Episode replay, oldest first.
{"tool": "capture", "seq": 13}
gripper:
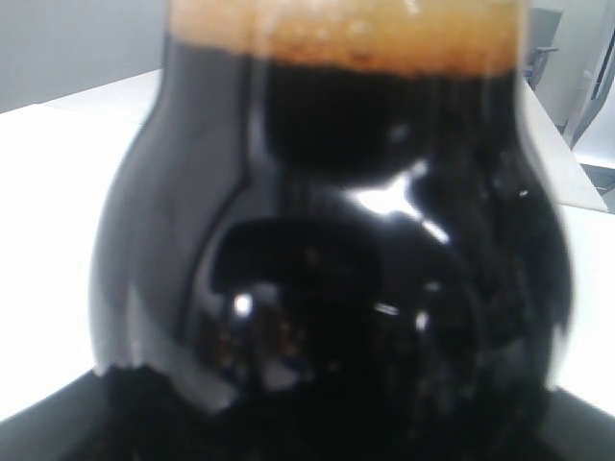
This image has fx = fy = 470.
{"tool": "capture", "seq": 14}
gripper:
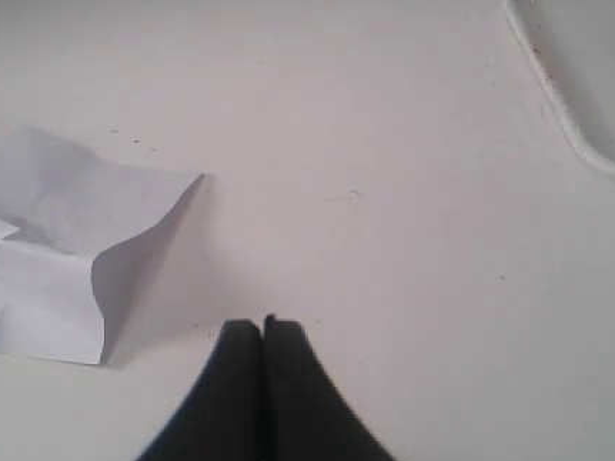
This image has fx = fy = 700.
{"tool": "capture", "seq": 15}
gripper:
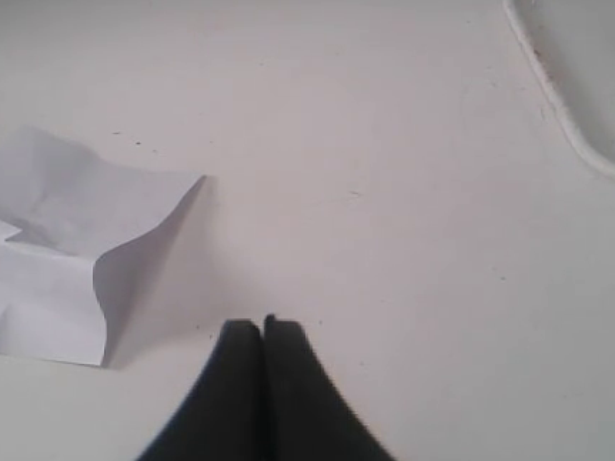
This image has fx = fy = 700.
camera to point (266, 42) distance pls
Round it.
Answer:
44 centimetres.
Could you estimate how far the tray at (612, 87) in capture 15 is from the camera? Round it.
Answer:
40 centimetres.
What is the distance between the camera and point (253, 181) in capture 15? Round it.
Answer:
35 centimetres.
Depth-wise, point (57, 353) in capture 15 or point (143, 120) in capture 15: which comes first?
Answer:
Point (57, 353) in capture 15.
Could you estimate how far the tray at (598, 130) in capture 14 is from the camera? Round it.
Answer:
37 centimetres.
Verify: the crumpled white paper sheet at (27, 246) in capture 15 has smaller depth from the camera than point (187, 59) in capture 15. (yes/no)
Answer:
Yes.
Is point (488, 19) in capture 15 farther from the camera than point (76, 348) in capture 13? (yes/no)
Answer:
Yes.
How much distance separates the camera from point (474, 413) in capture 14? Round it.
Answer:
27 centimetres.
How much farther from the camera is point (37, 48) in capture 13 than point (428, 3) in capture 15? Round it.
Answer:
56 centimetres.
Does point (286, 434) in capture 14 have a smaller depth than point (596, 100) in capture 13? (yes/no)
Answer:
Yes.
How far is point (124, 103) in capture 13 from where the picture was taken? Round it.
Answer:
65 centimetres.
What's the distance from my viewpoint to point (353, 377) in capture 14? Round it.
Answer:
27 centimetres.
